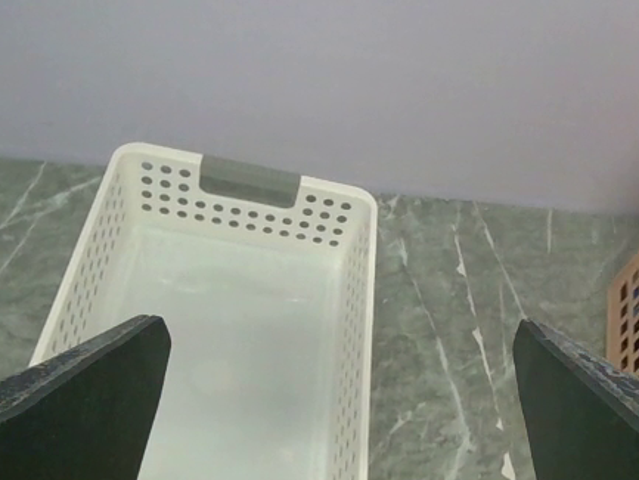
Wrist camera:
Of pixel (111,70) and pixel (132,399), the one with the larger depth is pixel (111,70).
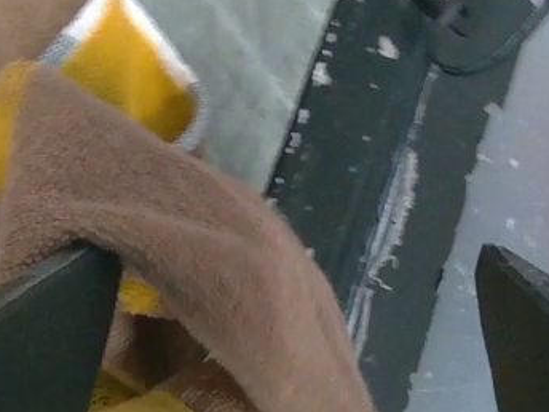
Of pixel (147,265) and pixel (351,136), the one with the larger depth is pixel (351,136).
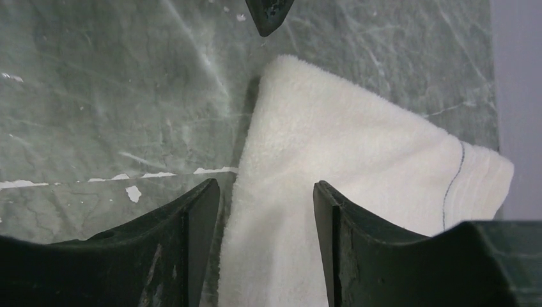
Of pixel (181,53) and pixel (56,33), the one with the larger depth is pixel (181,53).
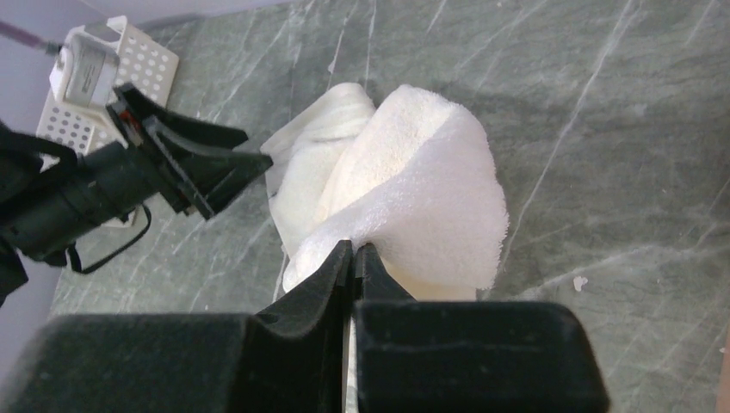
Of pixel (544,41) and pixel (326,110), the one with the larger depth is pixel (326,110).
